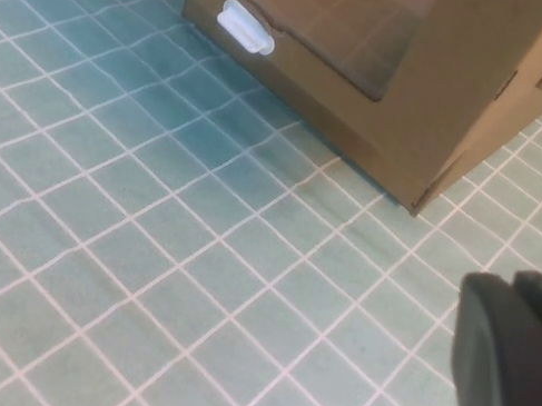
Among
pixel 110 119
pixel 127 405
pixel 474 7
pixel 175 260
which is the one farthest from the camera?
pixel 110 119

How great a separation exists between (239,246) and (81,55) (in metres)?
0.216

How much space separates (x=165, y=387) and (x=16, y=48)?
0.993 feet

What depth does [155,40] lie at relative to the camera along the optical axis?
58.5cm

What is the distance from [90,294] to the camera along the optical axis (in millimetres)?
399

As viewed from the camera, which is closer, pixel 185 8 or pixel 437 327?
pixel 437 327

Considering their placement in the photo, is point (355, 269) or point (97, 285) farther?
point (355, 269)

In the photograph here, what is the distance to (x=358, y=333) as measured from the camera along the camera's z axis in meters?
0.444

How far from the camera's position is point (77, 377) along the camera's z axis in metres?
0.364

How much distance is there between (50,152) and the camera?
18.22 inches

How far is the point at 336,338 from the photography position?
0.436 metres

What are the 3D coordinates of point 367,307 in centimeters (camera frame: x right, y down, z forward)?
(6.6, 7.1, 46.1)

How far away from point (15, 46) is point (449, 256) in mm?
375

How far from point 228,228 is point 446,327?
0.166 meters

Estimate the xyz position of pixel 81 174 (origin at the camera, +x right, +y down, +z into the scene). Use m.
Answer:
(-0.130, -0.020, 0.458)

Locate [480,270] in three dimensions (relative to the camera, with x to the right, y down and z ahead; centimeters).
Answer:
(16.0, 5.2, 52.3)

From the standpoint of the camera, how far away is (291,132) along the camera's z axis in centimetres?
55.9

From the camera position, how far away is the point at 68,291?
396mm

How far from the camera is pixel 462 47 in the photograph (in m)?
0.293

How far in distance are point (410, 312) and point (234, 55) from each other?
27.7 centimetres

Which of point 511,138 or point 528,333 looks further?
point 511,138

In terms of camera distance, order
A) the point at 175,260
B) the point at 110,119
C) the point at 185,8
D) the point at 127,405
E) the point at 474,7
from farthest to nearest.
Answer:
the point at 185,8 > the point at 110,119 > the point at 175,260 > the point at 127,405 > the point at 474,7

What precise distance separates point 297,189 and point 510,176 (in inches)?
8.72
